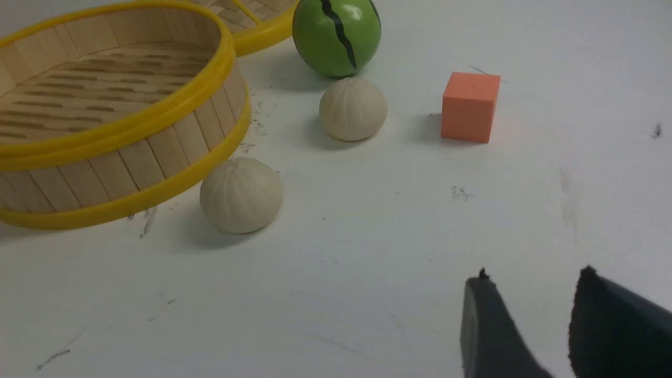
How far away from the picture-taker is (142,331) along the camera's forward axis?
0.272 meters

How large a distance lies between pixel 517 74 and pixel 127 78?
33.9 cm

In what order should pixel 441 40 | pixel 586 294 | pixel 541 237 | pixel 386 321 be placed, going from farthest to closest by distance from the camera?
pixel 441 40 > pixel 541 237 > pixel 386 321 > pixel 586 294

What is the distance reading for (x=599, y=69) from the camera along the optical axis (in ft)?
1.310

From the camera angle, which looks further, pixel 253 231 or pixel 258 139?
pixel 258 139

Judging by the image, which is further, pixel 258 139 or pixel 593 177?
pixel 258 139

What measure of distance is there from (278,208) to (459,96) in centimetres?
14.8

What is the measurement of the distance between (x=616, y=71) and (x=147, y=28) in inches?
16.37

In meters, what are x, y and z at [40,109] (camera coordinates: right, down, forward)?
(-0.254, -0.073, 0.397)

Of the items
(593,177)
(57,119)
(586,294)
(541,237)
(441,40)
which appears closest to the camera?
(586,294)

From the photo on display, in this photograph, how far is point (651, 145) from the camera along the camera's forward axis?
1.083 feet

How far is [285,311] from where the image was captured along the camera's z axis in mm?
270

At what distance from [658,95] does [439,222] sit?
214 millimetres

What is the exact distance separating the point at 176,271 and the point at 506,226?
0.208 m

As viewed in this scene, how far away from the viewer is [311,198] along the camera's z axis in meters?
0.331

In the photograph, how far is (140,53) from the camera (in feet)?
1.467

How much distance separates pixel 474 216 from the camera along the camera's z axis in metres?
0.303

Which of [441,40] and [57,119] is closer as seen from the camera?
[57,119]

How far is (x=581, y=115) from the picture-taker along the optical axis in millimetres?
360

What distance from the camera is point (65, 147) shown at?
295 mm

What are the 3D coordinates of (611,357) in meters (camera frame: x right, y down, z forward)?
(0.050, 0.030, 0.090)

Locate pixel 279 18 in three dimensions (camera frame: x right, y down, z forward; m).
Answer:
(-0.069, -0.184, 0.491)

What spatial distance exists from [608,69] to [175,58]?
1.234 ft
